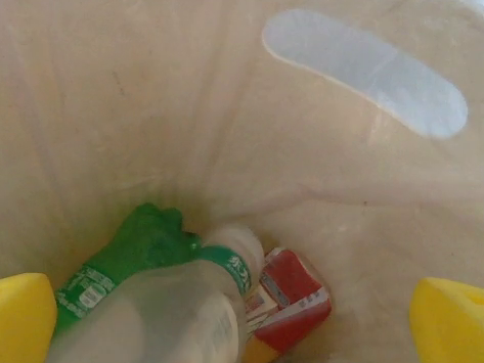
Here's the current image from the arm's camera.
fingertip plane to the red-labelled pack located at (286, 298) (inches): 4
fingertips to the dark-green bottle located at (132, 245) along approach axis (inches): 5
the red-labelled pack located at (286, 298) left-right relation to gripper: right
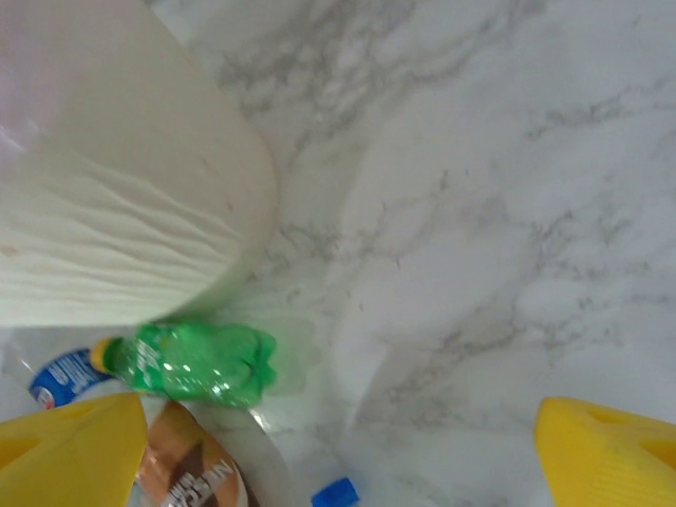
fingertip plane to the bright-green bottle located at (201, 363) (inches): 7
the bright-green bottle located at (201, 363) left-right relation to gripper: left
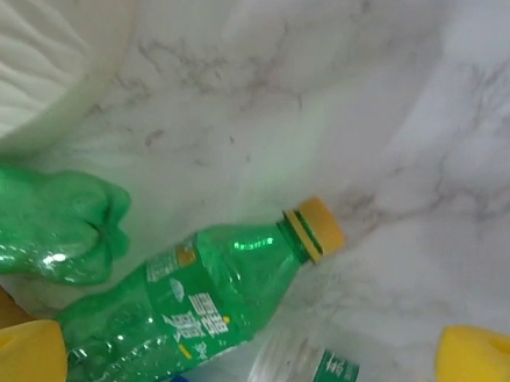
fingertip plane to the green yellow-capped bottle (inches): 4
the green yellow-capped bottle left-right relation to gripper: left
